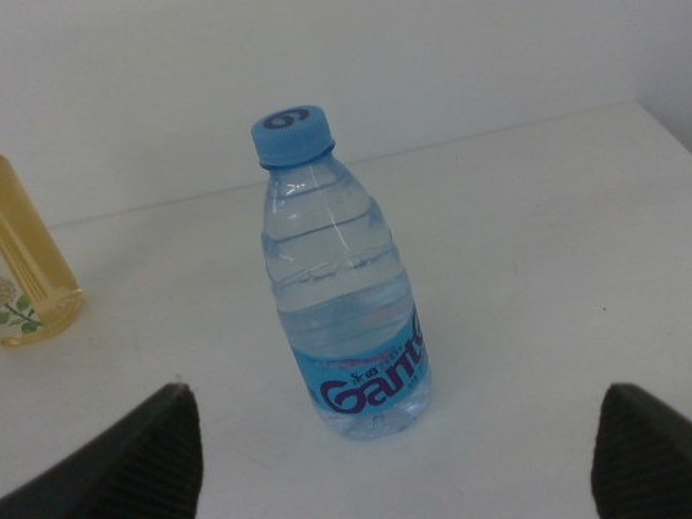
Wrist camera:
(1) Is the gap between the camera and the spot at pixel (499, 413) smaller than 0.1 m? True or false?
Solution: False.
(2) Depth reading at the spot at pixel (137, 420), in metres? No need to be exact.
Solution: 0.10 m.
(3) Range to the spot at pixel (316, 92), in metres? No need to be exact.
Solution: 0.61 m.
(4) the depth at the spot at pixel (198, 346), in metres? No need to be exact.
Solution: 0.43 m.
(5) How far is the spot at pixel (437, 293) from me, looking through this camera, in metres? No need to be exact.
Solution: 0.42 m.
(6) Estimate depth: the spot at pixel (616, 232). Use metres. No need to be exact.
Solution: 0.43 m.
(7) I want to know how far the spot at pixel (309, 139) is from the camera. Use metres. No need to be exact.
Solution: 0.26 m.
